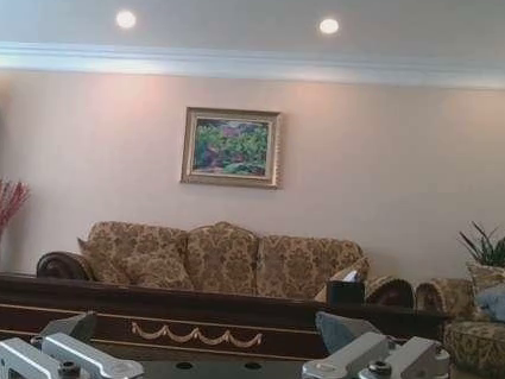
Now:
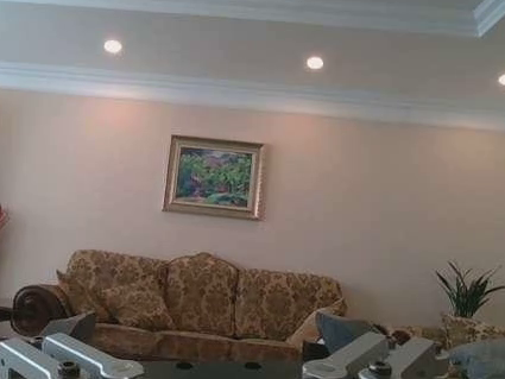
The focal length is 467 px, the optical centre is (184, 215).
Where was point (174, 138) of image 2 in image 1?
[189, 110]
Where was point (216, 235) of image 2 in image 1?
[235, 205]
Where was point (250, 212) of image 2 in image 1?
[268, 180]
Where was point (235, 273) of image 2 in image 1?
[255, 240]
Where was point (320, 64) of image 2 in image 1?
[335, 28]
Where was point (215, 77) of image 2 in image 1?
[229, 48]
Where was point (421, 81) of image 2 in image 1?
[438, 40]
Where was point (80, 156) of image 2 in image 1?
[97, 131]
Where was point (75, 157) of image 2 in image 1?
[92, 133]
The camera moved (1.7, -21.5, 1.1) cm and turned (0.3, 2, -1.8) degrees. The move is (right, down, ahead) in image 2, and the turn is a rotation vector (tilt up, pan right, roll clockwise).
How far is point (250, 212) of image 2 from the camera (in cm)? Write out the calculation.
In image 1: (268, 180)
Lens distortion: small
Corrected for the turn = (268, 180) rotated by (-0.3, -2, 1.8) degrees = (252, 185)
Disparity in y = 185 - 212 = -27 px
Pixels from centre = 185 - 215 = -30 px
Depth = (focal length * move down - pixels from centre * move ahead) / disparity = (467 * (-21.5) - (-30) * 1.1) / (-27) = (-10040.5 - (-33)) / (-27) = -10007.5 / (-27) = 370.6 cm
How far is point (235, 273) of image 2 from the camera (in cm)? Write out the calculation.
In image 1: (255, 240)
Lens distortion: small
Corrected for the turn = (255, 240) rotated by (-0.3, -2, 1.8) degrees = (238, 244)
Disparity in y = 244 - 273 = -29 px
Pixels from centre = 244 - 215 = 29 px
Depth = (focal length * move down - pixels from centre * move ahead) / disparity = (467 * (-21.5) - 29 * 1.1) / (-29) = (-10040.5 - 31.9) / (-29) = -10072.4 / (-29) = 347.3 cm
